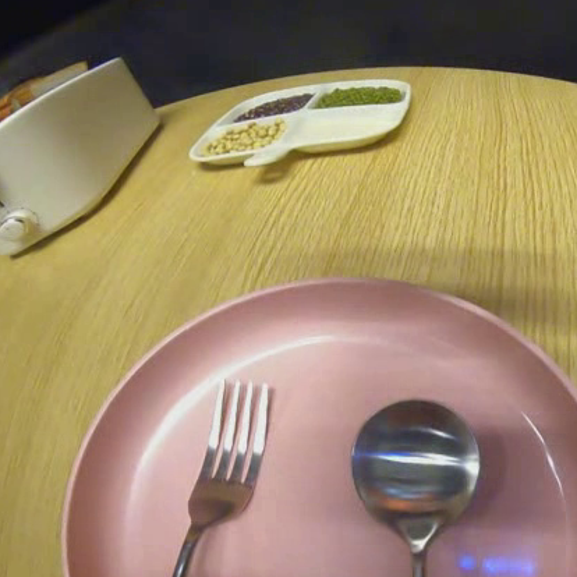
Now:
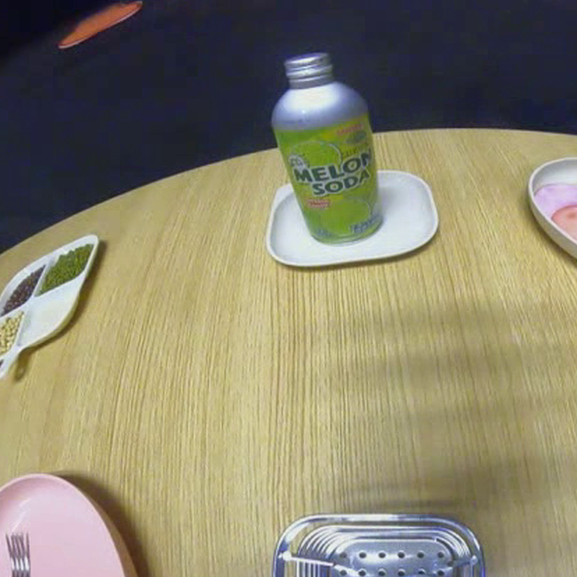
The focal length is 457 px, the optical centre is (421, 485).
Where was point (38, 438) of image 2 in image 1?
[319, 245]
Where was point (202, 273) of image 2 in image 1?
out of view
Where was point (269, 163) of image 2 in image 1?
out of view
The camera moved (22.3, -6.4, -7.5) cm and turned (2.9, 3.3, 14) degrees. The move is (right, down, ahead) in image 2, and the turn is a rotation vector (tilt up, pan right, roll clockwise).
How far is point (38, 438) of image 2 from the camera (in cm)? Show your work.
In image 1: (319, 245)
Lens distortion: too large to triangulate
Depth by eye ≈ 27.8 cm
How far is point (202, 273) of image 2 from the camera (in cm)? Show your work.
In image 1: out of view, so can't triangulate
Depth by eye ≈ 31.2 cm
